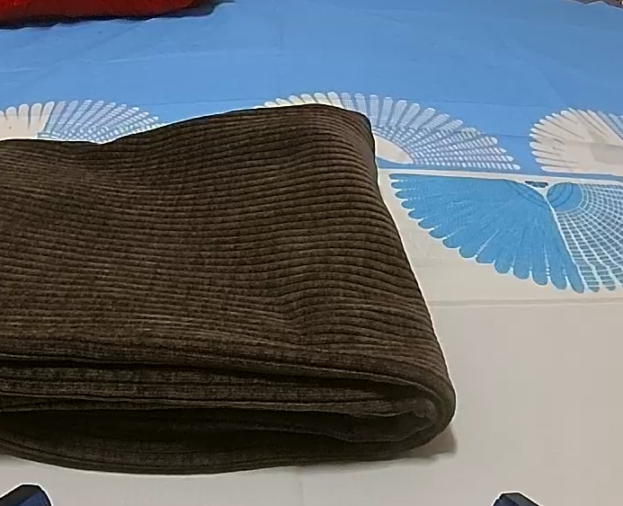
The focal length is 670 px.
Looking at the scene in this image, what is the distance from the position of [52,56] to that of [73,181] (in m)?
0.458

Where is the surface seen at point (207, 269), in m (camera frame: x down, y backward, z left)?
(0.009, -0.379, 0.059)

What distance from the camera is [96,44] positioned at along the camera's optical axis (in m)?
0.826

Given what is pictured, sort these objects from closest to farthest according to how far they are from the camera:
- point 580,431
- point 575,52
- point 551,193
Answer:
1. point 580,431
2. point 551,193
3. point 575,52

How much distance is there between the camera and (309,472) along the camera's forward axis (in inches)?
12.66

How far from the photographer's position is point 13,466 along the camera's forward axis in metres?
0.311

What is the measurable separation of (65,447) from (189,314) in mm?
96

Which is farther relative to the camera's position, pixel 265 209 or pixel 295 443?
pixel 265 209

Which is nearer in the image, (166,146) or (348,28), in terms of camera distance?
(166,146)

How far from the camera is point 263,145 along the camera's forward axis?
45.6 cm

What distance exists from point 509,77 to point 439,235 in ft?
1.258

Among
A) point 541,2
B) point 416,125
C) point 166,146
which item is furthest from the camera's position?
point 541,2

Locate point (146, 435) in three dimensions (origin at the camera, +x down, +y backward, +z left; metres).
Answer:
(0.092, -0.326, 0.084)

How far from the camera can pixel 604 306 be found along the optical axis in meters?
0.442

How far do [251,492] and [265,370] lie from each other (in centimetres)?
6.3

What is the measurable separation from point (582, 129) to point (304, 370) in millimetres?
519

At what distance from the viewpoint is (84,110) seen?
0.662 m

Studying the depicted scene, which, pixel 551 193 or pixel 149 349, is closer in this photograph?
pixel 149 349

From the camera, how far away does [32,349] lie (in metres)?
0.293

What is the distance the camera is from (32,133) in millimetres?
622

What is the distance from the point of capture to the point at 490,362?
1.284 ft

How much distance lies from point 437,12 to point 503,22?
0.342 feet

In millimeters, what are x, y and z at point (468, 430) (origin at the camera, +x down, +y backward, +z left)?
(95, -348, -86)
